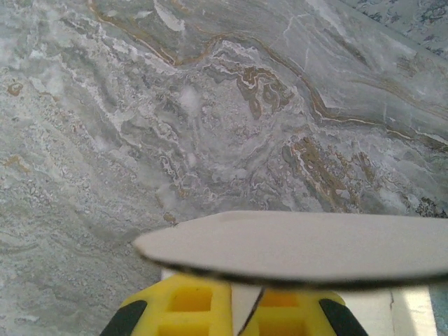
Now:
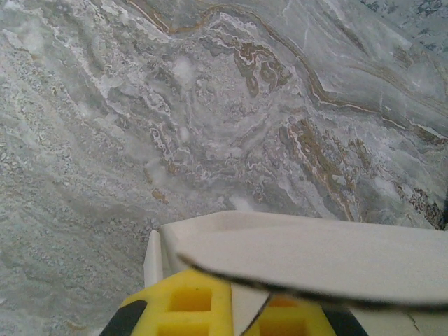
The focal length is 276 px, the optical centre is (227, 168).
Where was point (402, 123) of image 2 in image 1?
[407, 133]
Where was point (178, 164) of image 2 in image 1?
[186, 188]
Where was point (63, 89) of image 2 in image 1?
[81, 126]
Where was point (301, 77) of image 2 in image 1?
[303, 96]
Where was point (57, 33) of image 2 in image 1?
[75, 75]
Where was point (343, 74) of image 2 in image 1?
[345, 89]
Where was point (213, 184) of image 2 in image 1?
[219, 205]
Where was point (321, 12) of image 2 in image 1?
[322, 30]
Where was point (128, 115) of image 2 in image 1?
[140, 146]
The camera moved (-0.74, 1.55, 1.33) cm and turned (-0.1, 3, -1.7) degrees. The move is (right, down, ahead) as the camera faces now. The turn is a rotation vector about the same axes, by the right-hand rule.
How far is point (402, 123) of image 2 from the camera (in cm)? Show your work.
Same point in image 1: (407, 133)
Lens distortion: small
With the camera's turn undone = (407, 133) rotated by (0.1, -3, 1.7) degrees = (388, 139)
Disparity in y = 139 - 123 = 16 px
Pixels from centre = 139 - 168 = -29 px
Depth = (focal length * move down - pixels from centre * move ahead) / disparity = (276 * 1.55 - (-29) * 1.33) / 16 = (427.8 - (-38.57)) / 16 = 466.37 / 16 = 29.1 cm
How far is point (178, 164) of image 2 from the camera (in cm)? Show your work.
Same point in image 1: (186, 188)
Lens distortion: small
With the camera's turn undone = (186, 188) rotated by (0.1, -3, 1.7) degrees = (171, 186)
Disparity in y = 186 - 164 = 22 px
Pixels from centre = 186 - 168 = 18 px
Depth = (focal length * move down - pixels from centre * move ahead) / disparity = (276 * 1.55 - 18 * 1.33) / 22 = (427.8 - 23.94) / 22 = 403.86 / 22 = 18.4 cm
